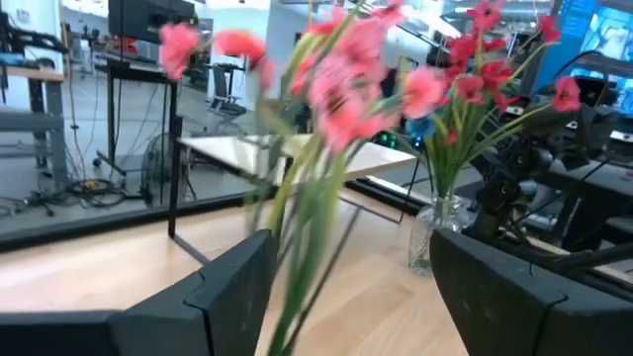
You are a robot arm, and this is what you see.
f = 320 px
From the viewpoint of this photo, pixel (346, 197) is 2.5 feet away.
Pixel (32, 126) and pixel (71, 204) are 1.8 feet apart.
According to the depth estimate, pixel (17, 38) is 6.7 feet from the camera.
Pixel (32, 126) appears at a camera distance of 6.6 feet.
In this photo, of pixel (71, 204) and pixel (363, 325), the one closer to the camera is pixel (363, 325).
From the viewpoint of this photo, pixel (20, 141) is 7.4 feet away.
